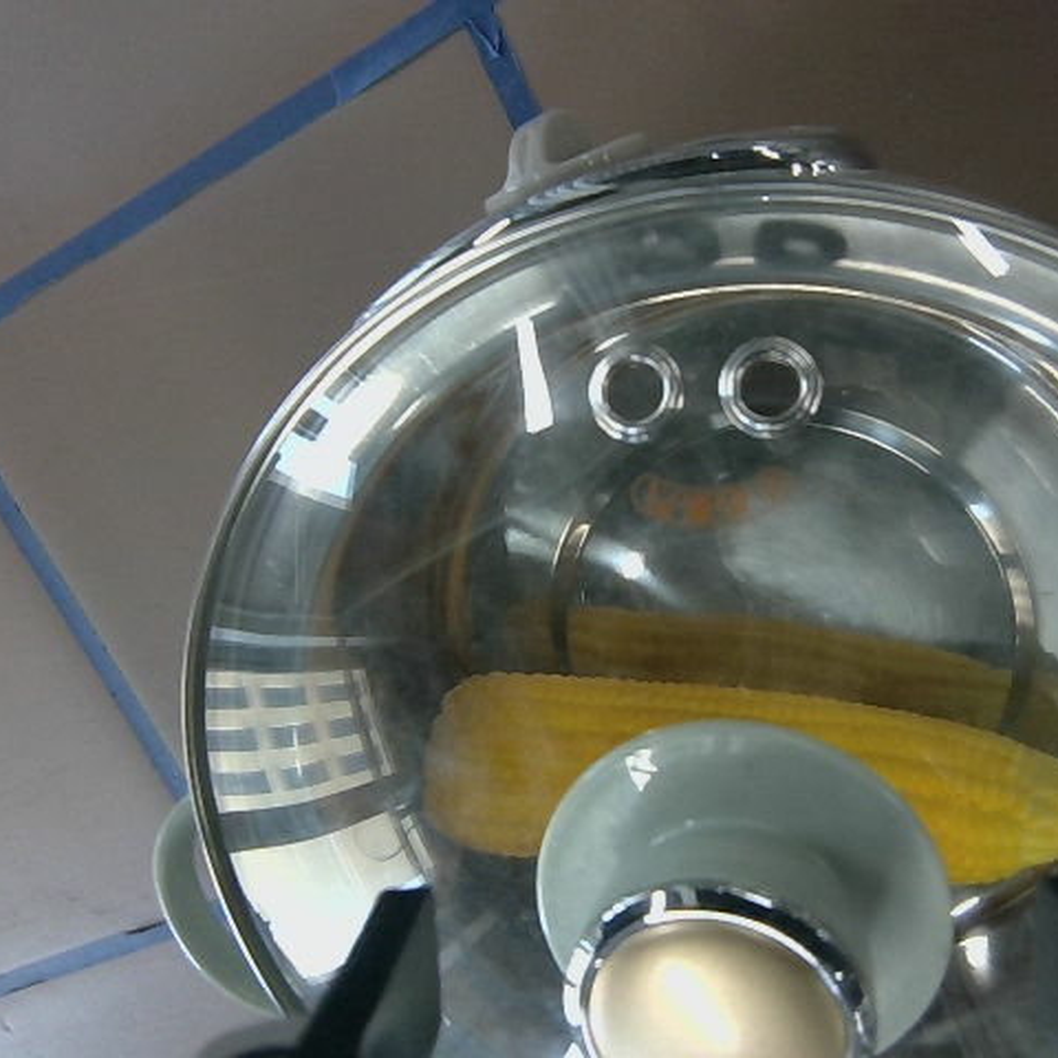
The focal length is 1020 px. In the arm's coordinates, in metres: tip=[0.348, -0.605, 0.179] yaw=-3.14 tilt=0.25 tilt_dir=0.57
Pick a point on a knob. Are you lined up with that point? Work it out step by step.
Knob: at (717, 979)
Where the gripper would land: (730, 905)
Offset right in the picture ≈ 0.002 m
Offset up in the picture ≈ 0.008 m (as if seen from straight overhead; perspective puts the point's pixel below the landing spot)
Picture right, in the arm's axes = (cos(yaw), sin(yaw)) = (cos(-3.14), sin(-3.14)) = (-1.000, -0.002)
Picture up, in the arm's axes = (-sin(yaw), cos(yaw)) = (0.002, -1.000)
Move = offset right · picture right + offset up · picture up = 0.002 · (-1.000, -0.002) + 0.008 · (0.002, -1.000) = (-0.002, -0.008) m
Target = tip + move = (0.348, -0.605) + (-0.002, -0.008) = (0.346, -0.613) m
Length of the move = √((-0.002)² + (-0.008)²) = 0.008 m
Lined up (within 0.02 m)? 0.008 < 0.02, so yes
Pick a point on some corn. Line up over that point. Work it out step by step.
Corn: at (940, 779)
Where the gripper would land: (730, 905)
Offset right in the picture ≈ 0.037 m
Offset up in the picture ≈ -0.019 m (as if seen from straight overhead; perspective puts the point's pixel above the landing spot)
Picture right, in the arm's axes = (cos(yaw), sin(yaw)) = (cos(-3.14), sin(-3.14)) = (-1.000, -0.002)
Picture up, in the arm's axes = (-sin(yaw), cos(yaw)) = (0.002, -1.000)
Move = offset right · picture right + offset up · picture up = 0.037 · (-1.000, -0.002) + (-0.019) · (0.002, -1.000) = (-0.037, 0.019) m
Target = tip + move = (0.348, -0.605) + (-0.037, 0.019) = (0.311, -0.586) m
Length of the move = √((-0.037)² + 0.019²) = 0.042 m
Lined up before moving (within 0.02 m)? 0.042 ≥ 0.02, so no
